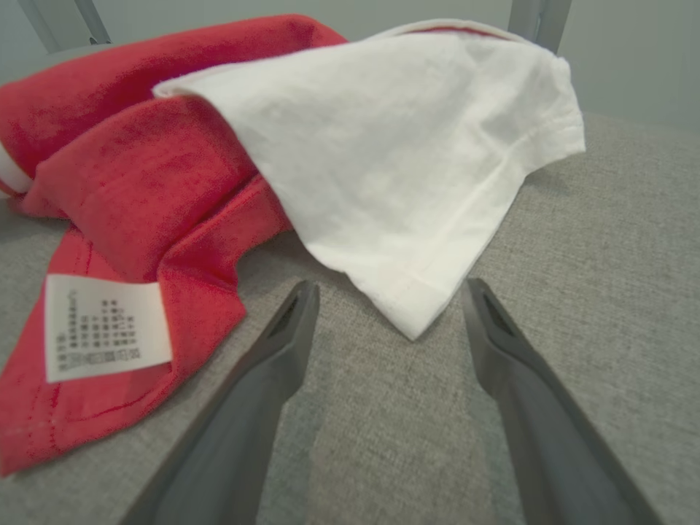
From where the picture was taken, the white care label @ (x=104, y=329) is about 100 mm away.
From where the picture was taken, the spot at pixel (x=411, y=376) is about 110 mm away.
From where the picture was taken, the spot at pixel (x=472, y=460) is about 93 mm away.
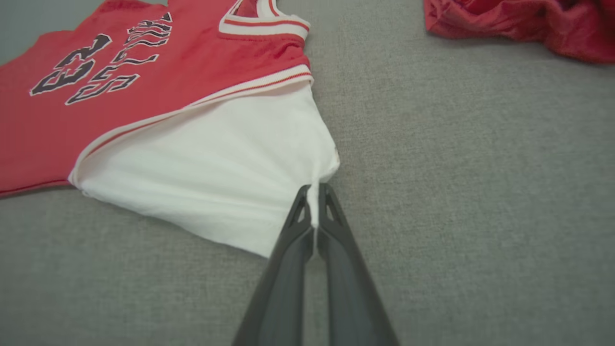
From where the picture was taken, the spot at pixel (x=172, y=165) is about 143 mm away.
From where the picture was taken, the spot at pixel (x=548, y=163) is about 121 mm away.
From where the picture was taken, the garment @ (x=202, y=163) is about 141 mm away.
